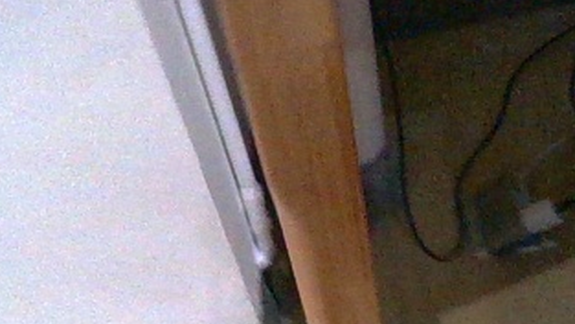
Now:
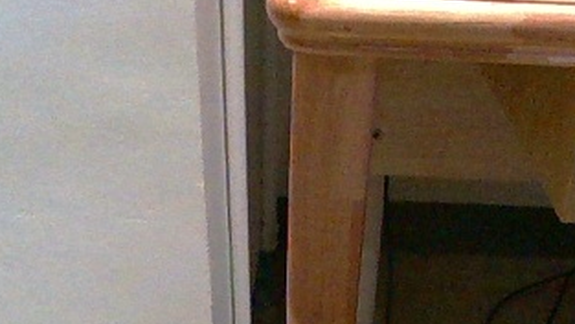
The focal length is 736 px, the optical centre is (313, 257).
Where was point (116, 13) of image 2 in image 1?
out of view
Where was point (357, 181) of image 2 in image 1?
[320, 8]
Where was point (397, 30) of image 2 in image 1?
out of view
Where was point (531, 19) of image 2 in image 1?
out of view
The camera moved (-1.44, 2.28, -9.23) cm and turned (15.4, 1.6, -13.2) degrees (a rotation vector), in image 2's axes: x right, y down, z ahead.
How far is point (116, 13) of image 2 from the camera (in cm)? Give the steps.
Match in image 1: out of view, so can't triangulate
Estimated depth ≈ 62.9 cm
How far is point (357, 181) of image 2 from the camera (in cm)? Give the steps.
Match in image 1: (320, 8)
Lens distortion: small
Without the rotation = (320, 8) rotated by (-15.4, -1.6, 13.2) degrees = (331, 218)
Parallax in y = 218 - 181 = 37 px
Pixels from centre = 218 - 257 = -39 px
Depth = (focal length * move down - pixels from centre * move ahead) / parallax = (736 * 2.28 - (-39) * (-9.23)) / 37 = (1678.08 - 359.97) / 37 = 1318.11 / 37 = 35.6 cm
